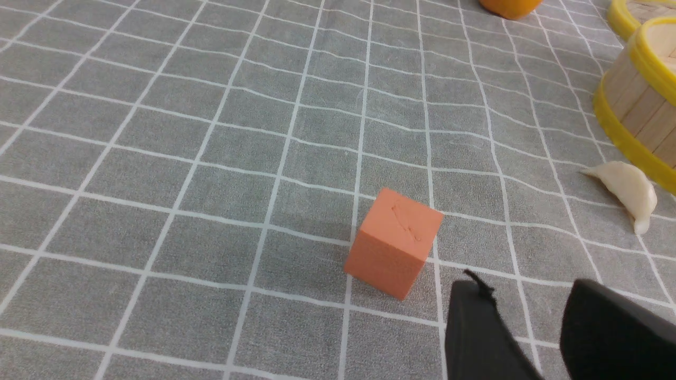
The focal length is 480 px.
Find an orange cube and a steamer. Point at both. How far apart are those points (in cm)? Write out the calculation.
Orange cube: pixel (395, 244), depth ≈ 22.2 cm
Steamer: pixel (641, 100), depth ≈ 37.8 cm
Offset across the image ≈ 23.4 cm
Depth offset = 37.8 - 22.2 = 15.6 cm
Straight-line distance = √(offset across the image² + depth offset²) = √(23.4² + 15.6²) = 28.1 cm
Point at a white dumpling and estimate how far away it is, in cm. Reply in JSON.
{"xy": [628, 191], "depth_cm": 34.1}
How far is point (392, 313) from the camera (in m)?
0.24
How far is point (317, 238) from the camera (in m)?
0.27
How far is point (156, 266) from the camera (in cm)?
23.1
